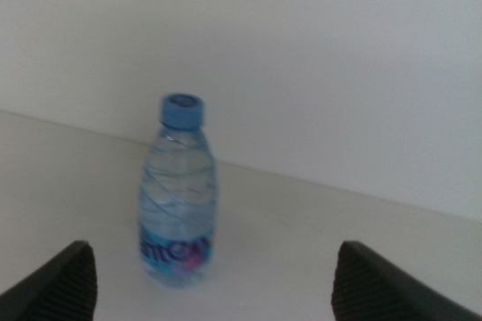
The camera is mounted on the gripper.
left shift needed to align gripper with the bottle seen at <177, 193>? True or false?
True.
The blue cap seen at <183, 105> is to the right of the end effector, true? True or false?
False.
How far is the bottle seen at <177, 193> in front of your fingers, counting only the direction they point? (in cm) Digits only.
18.2
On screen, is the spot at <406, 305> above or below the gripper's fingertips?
Below.
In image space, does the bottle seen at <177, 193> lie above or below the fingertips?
Above.
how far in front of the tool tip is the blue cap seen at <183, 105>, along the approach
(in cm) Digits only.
18.5
